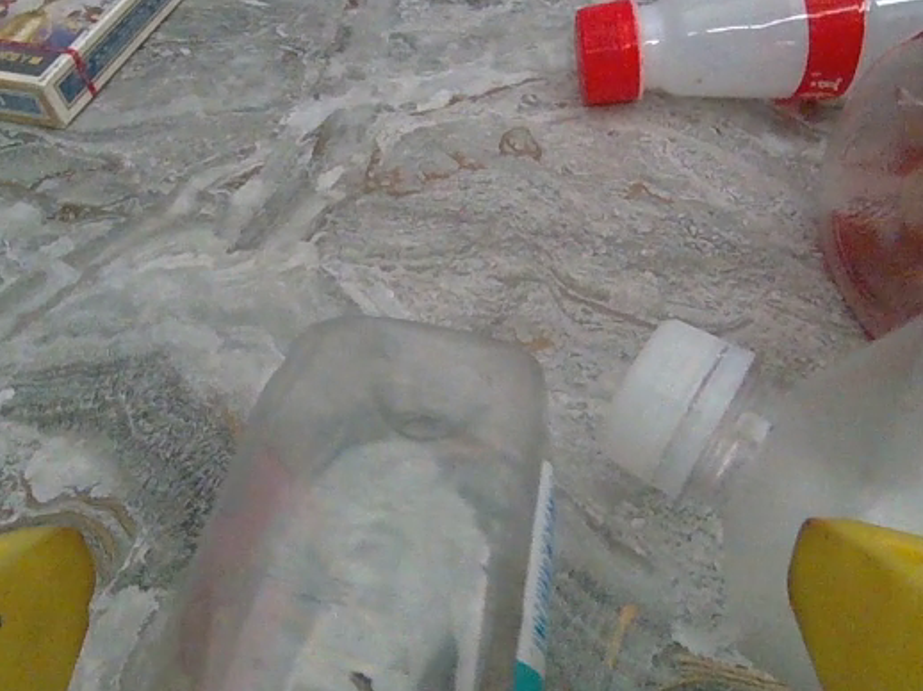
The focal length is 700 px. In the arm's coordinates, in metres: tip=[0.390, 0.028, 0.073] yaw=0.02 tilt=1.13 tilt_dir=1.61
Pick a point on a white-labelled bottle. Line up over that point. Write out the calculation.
White-labelled bottle: at (877, 440)
Where the gripper would land: (451, 658)
Gap right in the image ≈ 0.063 m
Gap up in the image ≈ 0.016 m
Image right, in the arm's axes = (cos(yaw), sin(yaw)) = (cos(0.02), sin(0.02)) = (1.000, 0.020)
Image up, in the arm's axes = (-sin(yaw), cos(yaw)) = (-0.020, 1.000)
Move = gap right · image right + gap up · image up = 0.063 · (1.000, 0.020) + 0.016 · (-0.020, 1.000) = (0.063, 0.017) m
Target = tip + move = (0.390, 0.028) + (0.063, 0.017) = (0.453, 0.045) m
Length of the move = √(0.063² + 0.017²) = 0.065 m
Lined up already (within 0.02 m)? 0.065 ≥ 0.02, so no
